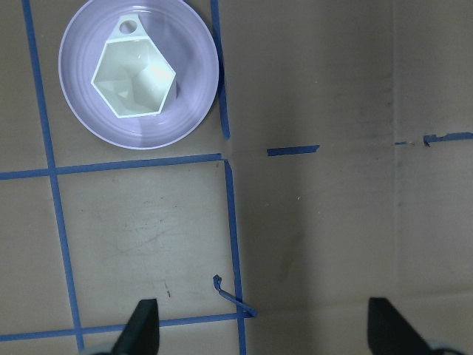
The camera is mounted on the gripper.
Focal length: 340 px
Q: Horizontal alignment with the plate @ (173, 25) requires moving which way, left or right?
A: left
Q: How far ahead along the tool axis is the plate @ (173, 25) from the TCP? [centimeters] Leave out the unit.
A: 30.5
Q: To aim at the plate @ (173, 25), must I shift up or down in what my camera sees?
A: up
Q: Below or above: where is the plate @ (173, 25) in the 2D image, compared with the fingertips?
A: above
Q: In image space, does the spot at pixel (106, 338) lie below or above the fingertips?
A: below
